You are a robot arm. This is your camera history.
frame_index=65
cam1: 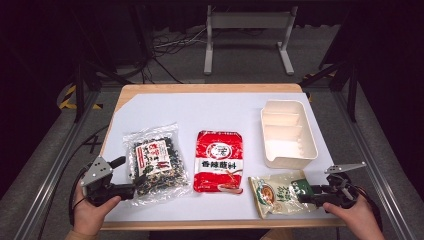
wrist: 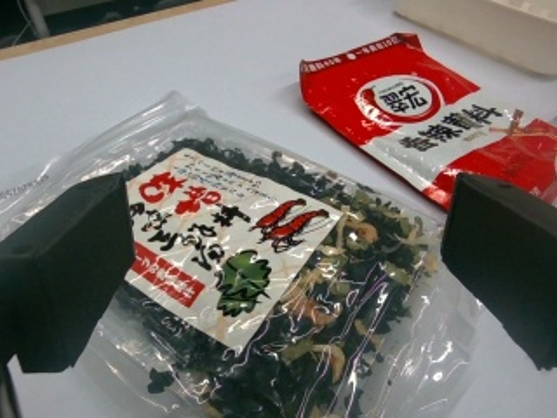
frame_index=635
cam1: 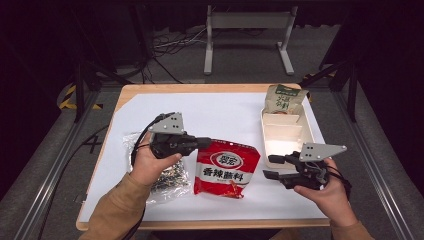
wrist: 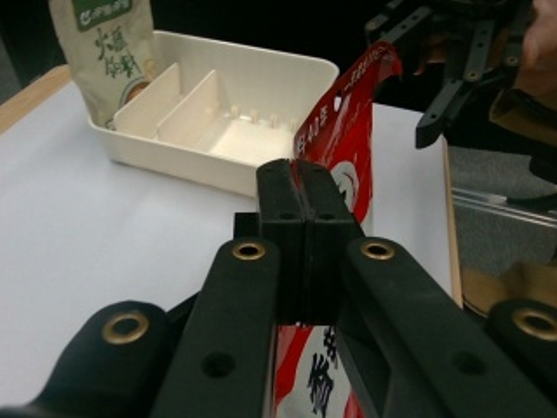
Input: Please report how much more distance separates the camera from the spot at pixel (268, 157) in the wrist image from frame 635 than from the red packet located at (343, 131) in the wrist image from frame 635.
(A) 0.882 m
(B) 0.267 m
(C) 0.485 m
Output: B
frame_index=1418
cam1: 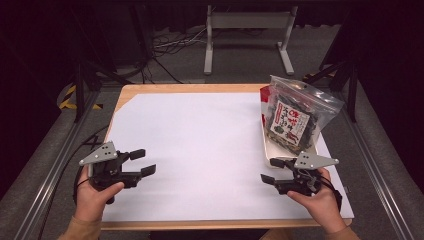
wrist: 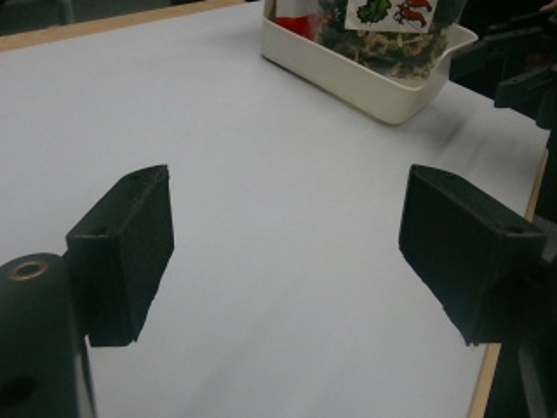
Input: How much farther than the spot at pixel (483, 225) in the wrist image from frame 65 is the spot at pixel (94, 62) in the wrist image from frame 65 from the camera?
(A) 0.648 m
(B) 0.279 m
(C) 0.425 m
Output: B
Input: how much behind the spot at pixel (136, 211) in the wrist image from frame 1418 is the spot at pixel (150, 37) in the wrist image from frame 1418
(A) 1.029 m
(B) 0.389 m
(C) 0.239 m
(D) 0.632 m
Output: B
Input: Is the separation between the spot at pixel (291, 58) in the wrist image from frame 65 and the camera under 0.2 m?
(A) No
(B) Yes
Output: A
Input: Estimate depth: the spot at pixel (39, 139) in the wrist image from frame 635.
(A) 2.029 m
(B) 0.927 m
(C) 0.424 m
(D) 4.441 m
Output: C
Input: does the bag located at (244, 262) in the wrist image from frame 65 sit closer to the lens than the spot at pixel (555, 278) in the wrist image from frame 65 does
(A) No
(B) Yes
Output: A
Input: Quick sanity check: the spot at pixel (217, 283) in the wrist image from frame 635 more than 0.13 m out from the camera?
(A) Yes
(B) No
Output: B
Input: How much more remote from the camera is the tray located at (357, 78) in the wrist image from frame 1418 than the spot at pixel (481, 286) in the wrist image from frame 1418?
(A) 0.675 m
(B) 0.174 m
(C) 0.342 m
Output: C
